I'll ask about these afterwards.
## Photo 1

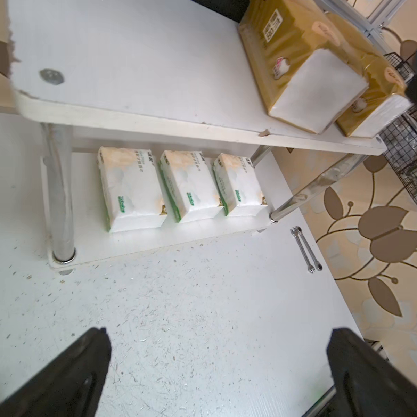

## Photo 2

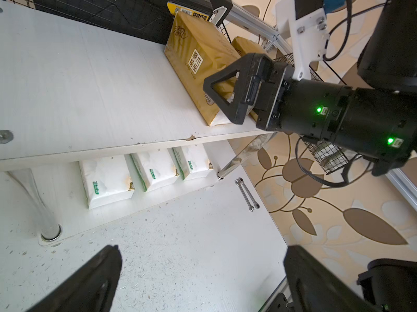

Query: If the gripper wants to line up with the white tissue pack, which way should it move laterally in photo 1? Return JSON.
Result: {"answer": "left"}
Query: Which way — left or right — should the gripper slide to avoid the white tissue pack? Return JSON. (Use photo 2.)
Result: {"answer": "right"}
